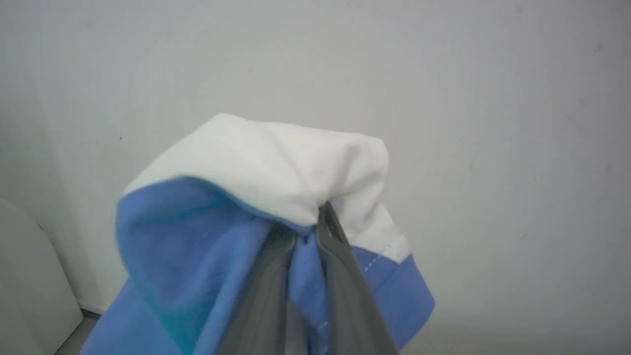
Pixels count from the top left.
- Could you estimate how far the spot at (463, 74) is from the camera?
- 289 mm or so.
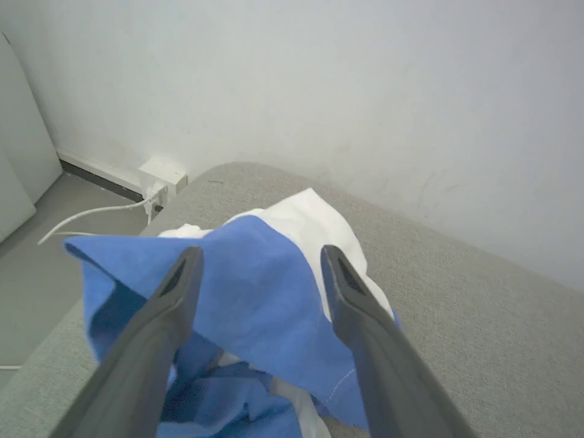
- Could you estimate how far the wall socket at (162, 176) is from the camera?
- 646 mm or so.
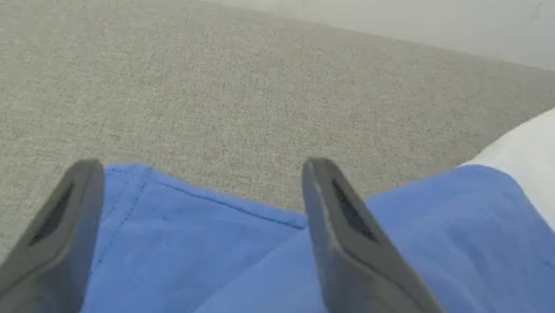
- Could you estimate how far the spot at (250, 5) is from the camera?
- 550 mm or so.
